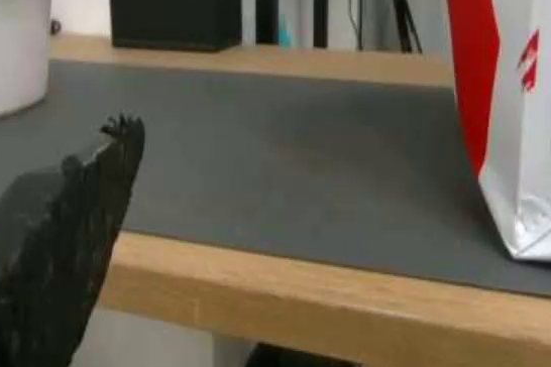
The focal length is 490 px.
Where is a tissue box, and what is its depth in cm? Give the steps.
Location: (158, 12)
Endpoints: (110, 13), (240, 13)
Size in pixels = 240 - 110 = 130 px
Physical size ≈ 22.5 cm
Distance from the camera = focal length * physical size / size in pixels = 490 * 22.5 / 130 = 84.8 cm
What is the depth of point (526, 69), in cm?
25.7
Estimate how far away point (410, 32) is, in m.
2.963
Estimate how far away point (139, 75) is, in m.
0.661
